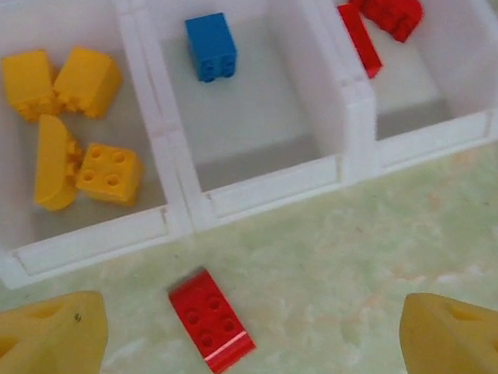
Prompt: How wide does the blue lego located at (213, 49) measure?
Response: 3.3 cm

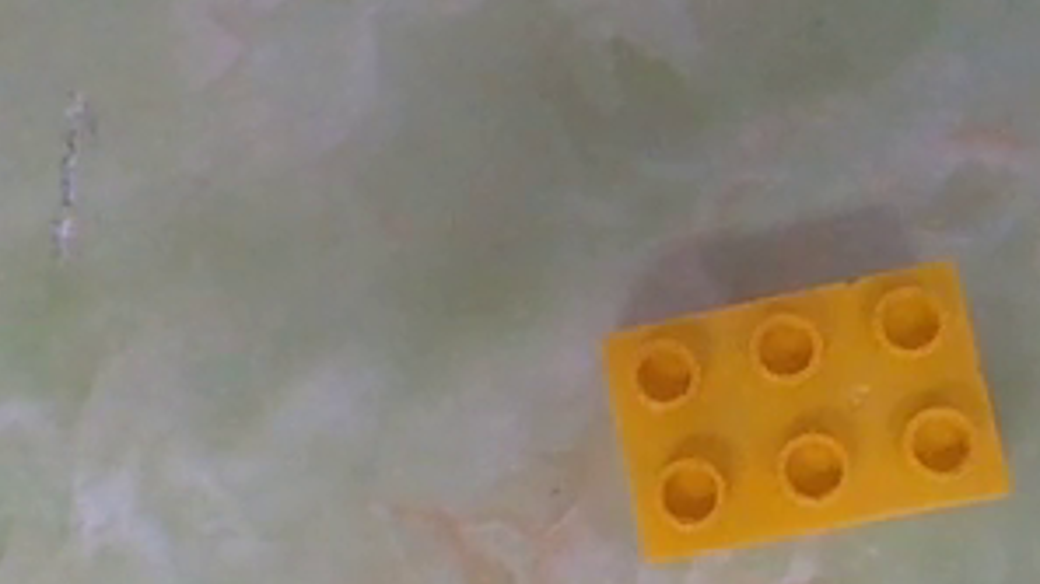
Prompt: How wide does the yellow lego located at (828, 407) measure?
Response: 3.1 cm

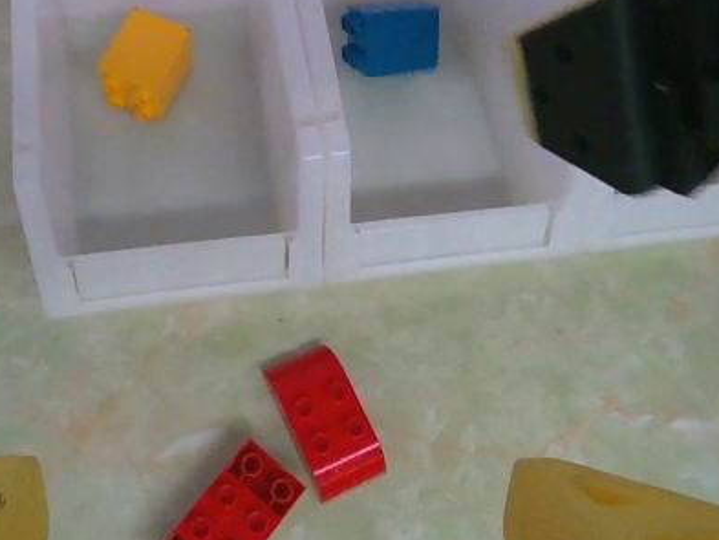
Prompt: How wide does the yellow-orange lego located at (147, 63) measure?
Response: 3.9 cm

